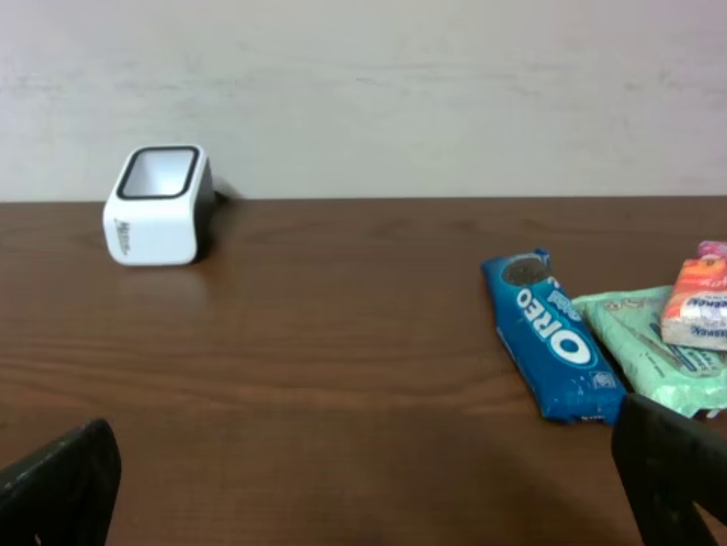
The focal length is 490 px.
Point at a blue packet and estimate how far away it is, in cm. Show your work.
Pixel: (542, 331)
Endpoints: (515, 361), (584, 323)
Apparent span = √((584 - 515)² + (361 - 323)²) = 79 px
Physical span ≈ 5.3 cm
Depth = focal length × physical span / apparent span = 490 × 5.3 / 79 = 32.9 cm
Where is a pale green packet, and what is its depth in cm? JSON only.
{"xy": [694, 379], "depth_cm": 29.1}
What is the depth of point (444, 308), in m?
0.414
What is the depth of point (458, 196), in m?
0.613
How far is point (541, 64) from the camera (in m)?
0.530
